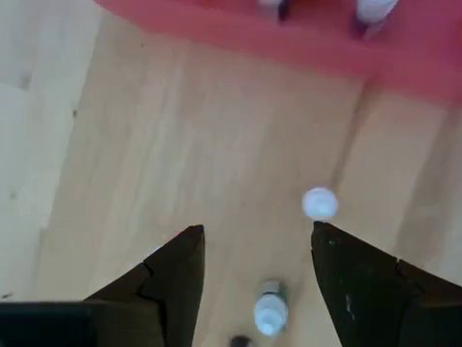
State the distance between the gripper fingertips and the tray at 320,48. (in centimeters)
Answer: About 13.8 cm
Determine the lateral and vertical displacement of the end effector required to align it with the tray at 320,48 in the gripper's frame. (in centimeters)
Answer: Right by 4.8 cm, then up by 6.4 cm
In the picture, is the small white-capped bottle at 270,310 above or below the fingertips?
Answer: Below
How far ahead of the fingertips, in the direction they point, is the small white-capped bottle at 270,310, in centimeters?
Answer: About 4.8 cm
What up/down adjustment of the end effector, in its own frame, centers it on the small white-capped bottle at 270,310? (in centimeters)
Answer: Down by 8.1 cm
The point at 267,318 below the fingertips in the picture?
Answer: Yes
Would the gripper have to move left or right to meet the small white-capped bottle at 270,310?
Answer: Right
